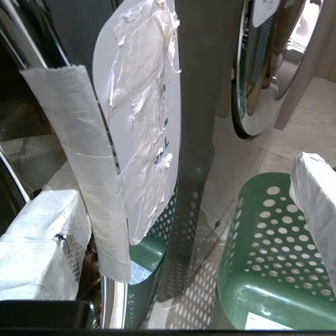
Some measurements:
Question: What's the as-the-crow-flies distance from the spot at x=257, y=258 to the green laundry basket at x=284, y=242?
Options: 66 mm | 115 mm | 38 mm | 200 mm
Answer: 66 mm

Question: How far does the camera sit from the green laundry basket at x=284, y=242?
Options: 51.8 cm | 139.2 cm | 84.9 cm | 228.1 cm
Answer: 51.8 cm

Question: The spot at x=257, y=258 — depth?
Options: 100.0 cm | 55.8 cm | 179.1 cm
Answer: 55.8 cm

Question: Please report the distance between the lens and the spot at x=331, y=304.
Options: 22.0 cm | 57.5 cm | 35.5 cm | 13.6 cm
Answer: 57.5 cm

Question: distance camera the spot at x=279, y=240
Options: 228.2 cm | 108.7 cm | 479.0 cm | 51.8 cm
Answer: 51.8 cm

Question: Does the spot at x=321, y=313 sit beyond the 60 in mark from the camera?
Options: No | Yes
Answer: No

